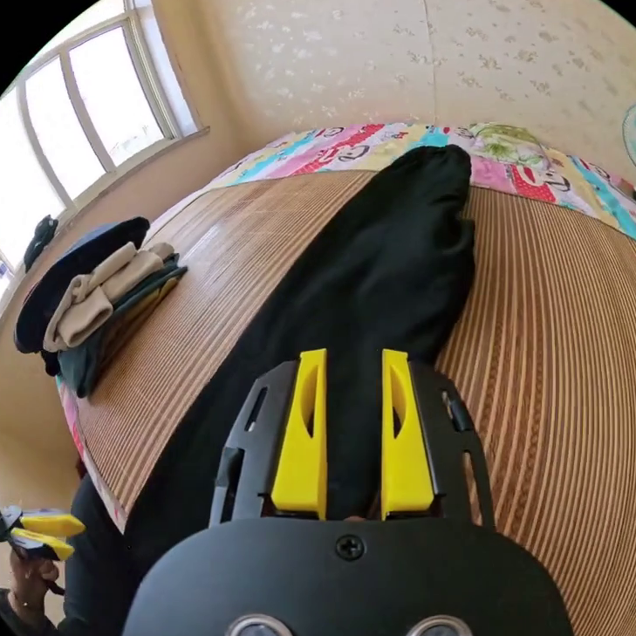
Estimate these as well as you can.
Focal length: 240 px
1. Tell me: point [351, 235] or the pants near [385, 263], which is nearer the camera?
pants near [385, 263]
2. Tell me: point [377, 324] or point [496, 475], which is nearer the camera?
point [496, 475]
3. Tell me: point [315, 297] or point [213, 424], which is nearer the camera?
point [213, 424]
